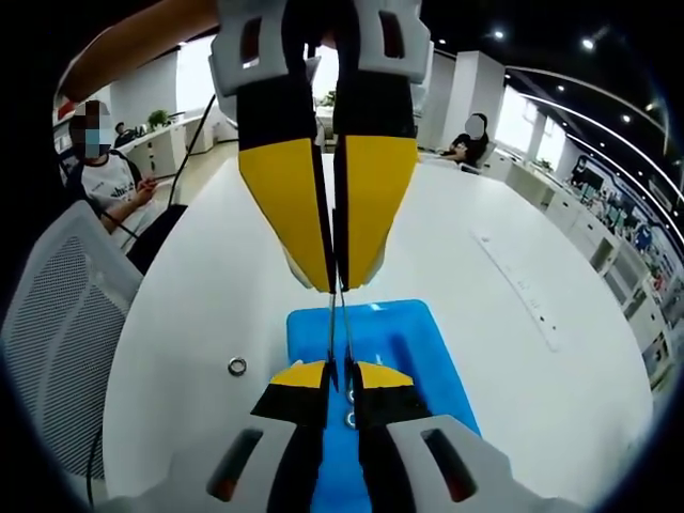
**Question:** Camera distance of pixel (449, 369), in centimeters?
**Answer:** About 14.7 centimetres.

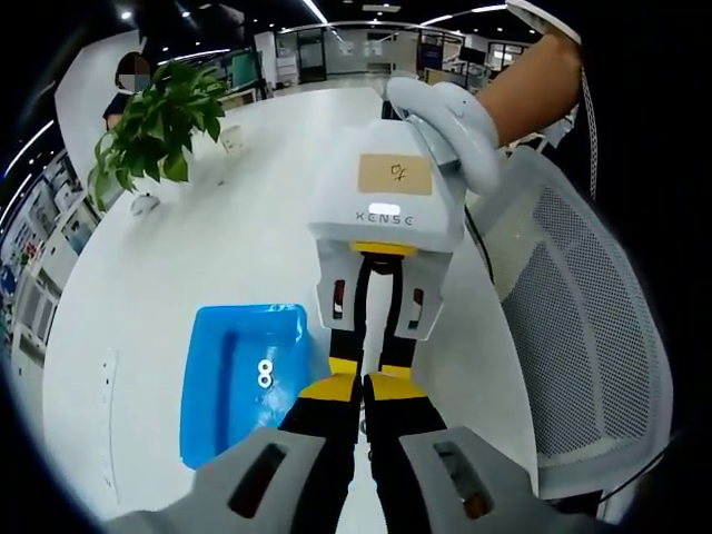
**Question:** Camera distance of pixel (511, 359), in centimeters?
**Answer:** About 21.1 centimetres.

